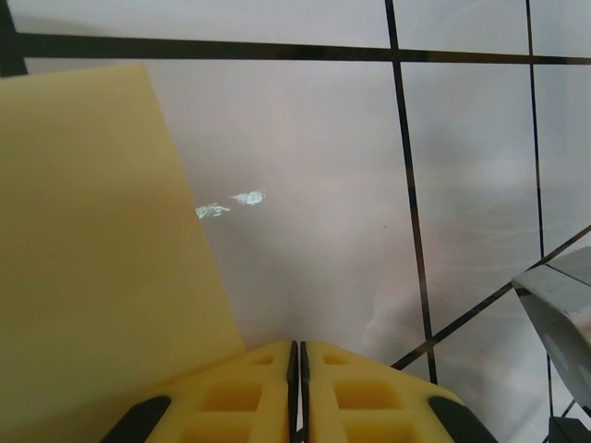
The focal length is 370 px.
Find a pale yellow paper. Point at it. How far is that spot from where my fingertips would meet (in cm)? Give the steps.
Where the fingertips would meet: pixel (299, 356), depth ≈ 9.4 cm
Pale yellow paper: pixel (115, 308), depth ≈ 7.0 cm
Forward = object depth - fingertip depth = 7.0 - 9.4 = -2.4 cm
Right of the fingertips ≈ -3.6 cm
Down from the fingertips ≈ -1.8 cm
Distance = √(forward² + right² + down²) = √((-2.4)² + (-3.6)² + (-1.8)²) = 4.7 cm
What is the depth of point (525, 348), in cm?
17.9
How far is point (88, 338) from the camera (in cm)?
6.8
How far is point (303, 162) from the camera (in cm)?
9.6
